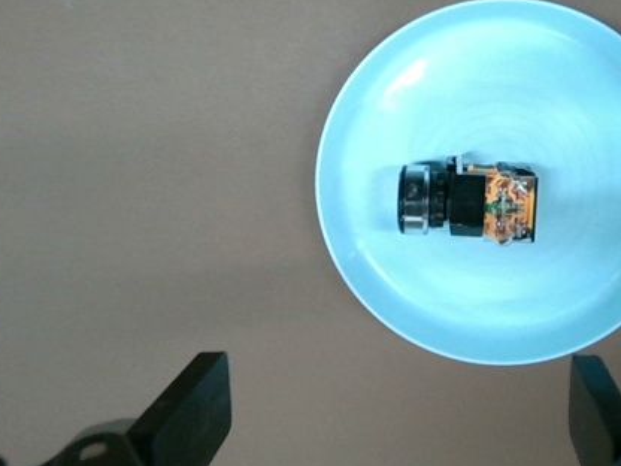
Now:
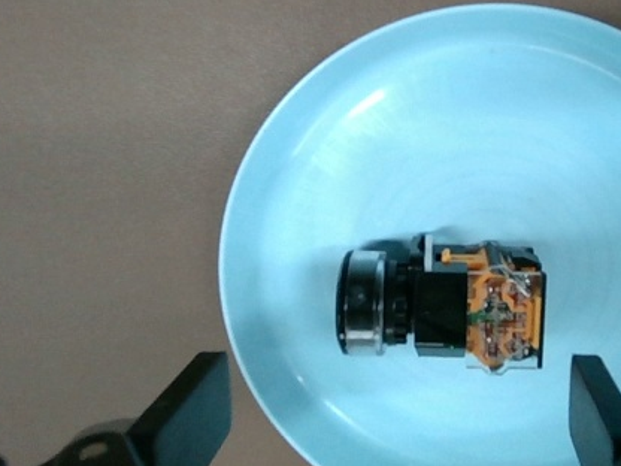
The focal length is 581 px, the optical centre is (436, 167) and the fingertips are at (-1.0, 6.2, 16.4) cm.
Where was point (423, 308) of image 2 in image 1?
[455, 199]
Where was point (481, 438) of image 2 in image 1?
[493, 297]
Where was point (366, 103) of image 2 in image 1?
[417, 65]
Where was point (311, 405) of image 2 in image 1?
[376, 271]
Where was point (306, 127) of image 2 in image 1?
[374, 82]
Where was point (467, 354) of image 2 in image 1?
[484, 232]
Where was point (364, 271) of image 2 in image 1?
[416, 177]
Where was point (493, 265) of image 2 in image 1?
[502, 171]
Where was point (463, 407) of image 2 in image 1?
[481, 270]
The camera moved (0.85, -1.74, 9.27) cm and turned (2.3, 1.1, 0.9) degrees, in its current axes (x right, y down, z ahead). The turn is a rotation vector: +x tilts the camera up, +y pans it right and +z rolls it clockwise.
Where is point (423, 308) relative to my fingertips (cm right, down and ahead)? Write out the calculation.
Match in image 1: (455, 199)
Lens distortion: small
Without the rotation = (455, 199) rotated by (-2.3, -1.1, -0.9) degrees = (445, 222)
Disparity in y = 222 - 308 = -86 px
Pixels from centre = 222 - 167 = 55 px
Depth = (focal length * move down - pixels from centre * move ahead) / disparity = (581 * (-1.74) - 55 * 9.27) / (-86) = (-1010.94 - 509.85) / (-86) = -1520.79 / (-86) = 17.7 cm
Right of the camera = (x - centre x) * depth / focal length = (423 - 436) * 17.7 / 581 = -0.4 cm
Down from the camera = (y - centre y) * depth / focal length = (308 - 167) * 17.7 / 581 = 4.3 cm
From the fingertips = (right, down, depth) - fingertips = (-0.4, 4.3, 17.7) - (-1.0, 6.2, 16.4) = (0.6, -1.9, 1.3) cm
Would closing now pinch that exact spot? maybe
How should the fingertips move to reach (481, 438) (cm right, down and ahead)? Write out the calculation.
Match in image 1: (493, 297)
Lens distortion: small
Without the rotation = (493, 297) rotated by (-2.3, -1.1, -0.9) degrees = (484, 321)
Disparity in y = 321 - 438 = -117 px
Pixels from centre = 321 - 167 = 154 px
Depth = (focal length * move down - pixels from centre * move ahead) / disparity = (581 * (-1.74) - 154 * 9.27) / (-117) = (-1010.94 - 1427.58) / (-117) = -2438.52 / (-117) = 20.8 cm
Right of the camera = (x - centre x) * depth / focal length = (481 - 436) * 20.8 / 581 = 1.6 cm
Down from the camera = (y - centre y) * depth / focal length = (438 - 167) * 20.8 / 581 = 9.7 cm
From the fingertips = (right, down, depth) - fingertips = (1.6, 9.7, 20.8) - (-1.0, 6.2, 16.4) = (2.6, 3.5, 4.4) cm
Would closing now pinch that exact spot? no
